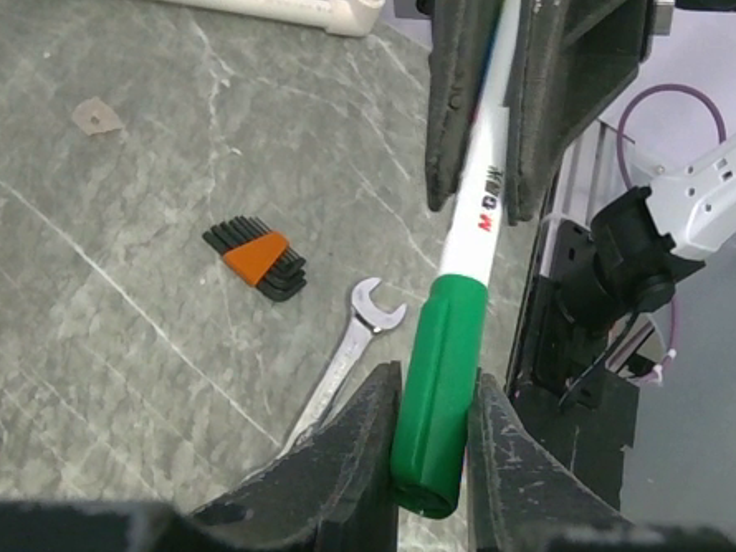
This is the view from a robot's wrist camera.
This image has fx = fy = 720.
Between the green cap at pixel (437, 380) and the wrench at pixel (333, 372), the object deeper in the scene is the wrench.
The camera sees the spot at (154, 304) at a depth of five hundred fourteen millimetres.
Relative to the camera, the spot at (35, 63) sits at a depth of five hundred eighty millimetres.
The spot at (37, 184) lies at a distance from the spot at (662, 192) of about four hundred forty-nine millimetres.
